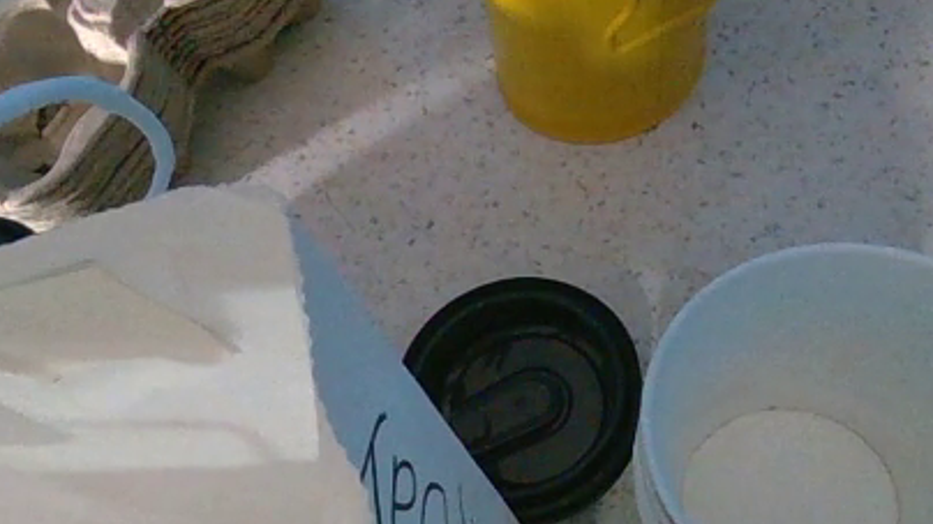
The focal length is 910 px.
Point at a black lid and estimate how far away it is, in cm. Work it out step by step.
Location: (527, 363)
Edge pixels: (474, 291), (614, 481)
Size in the image = √((614 - 474)² + (481 - 291)²) = 236 px
True size ≈ 8.8 cm
Depth = focal length × true size / size in the image = 910 × 8.8 / 236 = 33.9 cm
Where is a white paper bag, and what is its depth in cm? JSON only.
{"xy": [107, 478], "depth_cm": 25.0}
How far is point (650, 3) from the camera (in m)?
0.318
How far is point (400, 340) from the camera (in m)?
0.391
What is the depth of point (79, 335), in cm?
16.0
